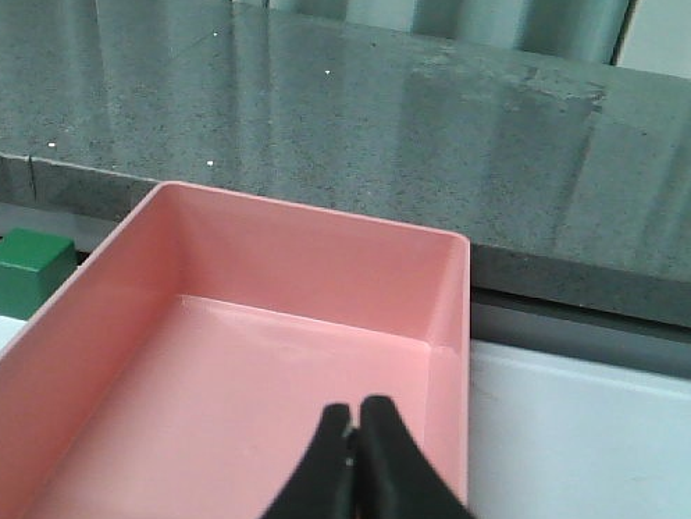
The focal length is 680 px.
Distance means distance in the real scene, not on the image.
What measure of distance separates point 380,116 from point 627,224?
0.28m

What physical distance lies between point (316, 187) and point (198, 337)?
6.10 inches

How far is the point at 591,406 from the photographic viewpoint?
524mm

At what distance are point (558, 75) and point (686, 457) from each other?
62.7 centimetres

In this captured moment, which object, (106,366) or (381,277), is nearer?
(106,366)

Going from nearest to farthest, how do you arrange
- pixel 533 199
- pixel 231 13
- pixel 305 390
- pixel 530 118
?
pixel 305 390 → pixel 533 199 → pixel 530 118 → pixel 231 13

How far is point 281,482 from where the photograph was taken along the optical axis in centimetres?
41.8

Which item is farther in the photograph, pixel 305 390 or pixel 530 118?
pixel 530 118

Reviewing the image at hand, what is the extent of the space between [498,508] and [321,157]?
1.093 feet

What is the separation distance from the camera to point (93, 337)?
434 millimetres

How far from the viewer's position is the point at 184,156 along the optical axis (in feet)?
1.92

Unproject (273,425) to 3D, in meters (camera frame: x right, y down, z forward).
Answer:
(-0.048, 0.111, 0.458)

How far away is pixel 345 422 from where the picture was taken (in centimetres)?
10.3

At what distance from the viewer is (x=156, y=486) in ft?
1.33

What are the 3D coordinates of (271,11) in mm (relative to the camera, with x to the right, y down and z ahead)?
(-113, -380, 1061)

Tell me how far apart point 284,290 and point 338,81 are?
0.36 metres

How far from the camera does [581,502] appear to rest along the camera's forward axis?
0.44m

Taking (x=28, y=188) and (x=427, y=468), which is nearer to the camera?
(x=427, y=468)

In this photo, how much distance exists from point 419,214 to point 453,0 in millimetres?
651

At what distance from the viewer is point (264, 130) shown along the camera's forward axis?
0.66 metres

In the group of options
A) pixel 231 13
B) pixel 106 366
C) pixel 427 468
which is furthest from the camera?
pixel 231 13

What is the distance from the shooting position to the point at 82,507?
388 millimetres

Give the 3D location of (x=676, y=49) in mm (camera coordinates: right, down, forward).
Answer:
(497, -315, 1034)
